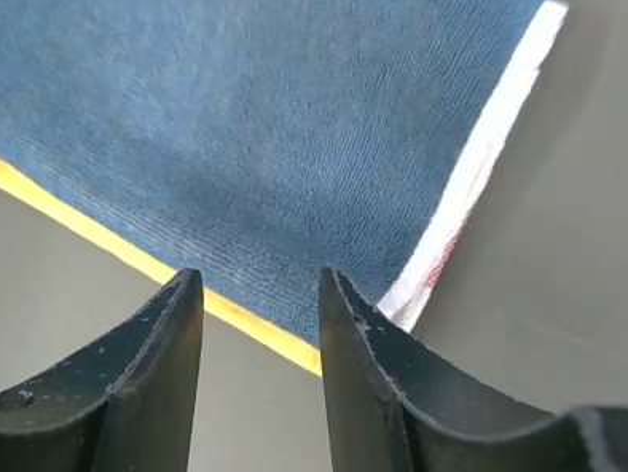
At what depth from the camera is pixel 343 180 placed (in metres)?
0.194

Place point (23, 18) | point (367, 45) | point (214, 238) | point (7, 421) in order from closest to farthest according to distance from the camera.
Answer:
1. point (7, 421)
2. point (367, 45)
3. point (214, 238)
4. point (23, 18)

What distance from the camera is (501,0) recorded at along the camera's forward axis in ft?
0.579

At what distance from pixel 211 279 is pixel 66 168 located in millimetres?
71

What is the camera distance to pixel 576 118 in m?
0.187

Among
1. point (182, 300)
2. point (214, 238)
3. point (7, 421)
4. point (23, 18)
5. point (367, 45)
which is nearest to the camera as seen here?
point (7, 421)

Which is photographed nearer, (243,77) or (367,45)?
(367,45)

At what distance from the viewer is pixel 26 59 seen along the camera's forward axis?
0.760 ft

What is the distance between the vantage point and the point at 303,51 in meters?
0.195

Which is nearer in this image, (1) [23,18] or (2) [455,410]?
(2) [455,410]

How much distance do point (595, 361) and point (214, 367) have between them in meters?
0.126

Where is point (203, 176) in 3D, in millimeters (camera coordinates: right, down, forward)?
(-38, -20, 211)

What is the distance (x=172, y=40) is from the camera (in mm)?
216

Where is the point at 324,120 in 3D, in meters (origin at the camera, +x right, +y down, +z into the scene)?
(0.003, -0.036, 0.195)

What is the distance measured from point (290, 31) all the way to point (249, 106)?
0.093 ft

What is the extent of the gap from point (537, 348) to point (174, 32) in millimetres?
159

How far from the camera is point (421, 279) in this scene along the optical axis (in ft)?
0.613

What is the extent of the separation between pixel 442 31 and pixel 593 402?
117mm

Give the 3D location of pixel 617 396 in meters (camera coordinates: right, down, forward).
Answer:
(0.088, 0.046, 0.189)

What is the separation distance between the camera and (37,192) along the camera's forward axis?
0.242m

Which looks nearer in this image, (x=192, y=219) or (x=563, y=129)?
(x=563, y=129)

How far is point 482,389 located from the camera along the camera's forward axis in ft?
0.273

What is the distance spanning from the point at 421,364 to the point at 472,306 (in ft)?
0.374
